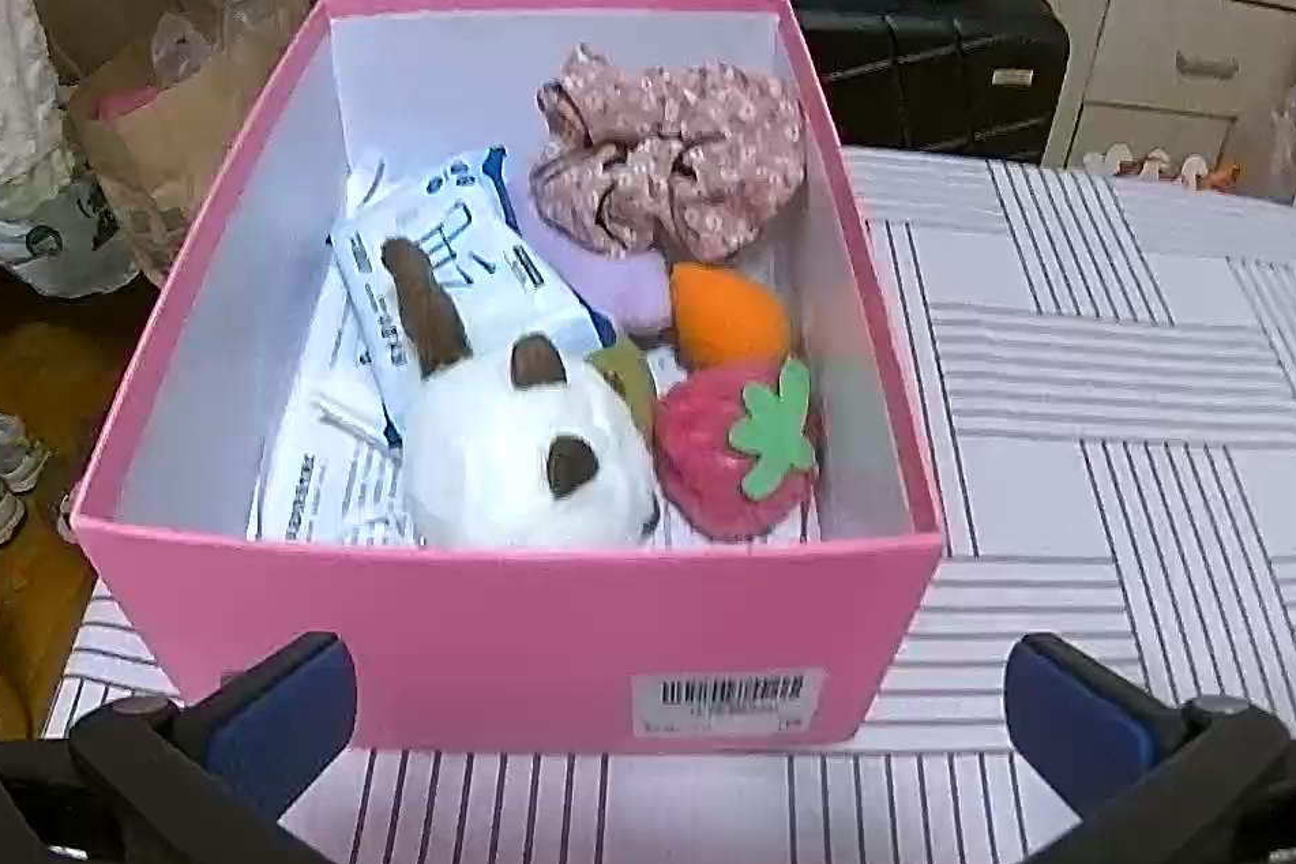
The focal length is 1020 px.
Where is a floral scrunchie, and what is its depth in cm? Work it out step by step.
Position in the image: (672, 145)
Opposite edges: (658, 253), (680, 67)
Size in pixels = sqrt((680 - 658)^2 + (253 - 67)^2) = 187 px
Physical size ≈ 7.2 cm
Depth = focal length * physical size / size in pixels = 1020 * 7.2 / 187 = 39.3 cm
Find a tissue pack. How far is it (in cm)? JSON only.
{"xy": [455, 274], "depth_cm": 37.1}
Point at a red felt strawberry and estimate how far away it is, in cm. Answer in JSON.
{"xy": [735, 443], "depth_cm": 32.7}
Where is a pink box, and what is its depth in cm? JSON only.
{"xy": [510, 639], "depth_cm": 23.4}
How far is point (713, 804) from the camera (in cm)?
28.3
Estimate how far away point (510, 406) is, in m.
0.29
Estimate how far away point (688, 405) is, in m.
0.34
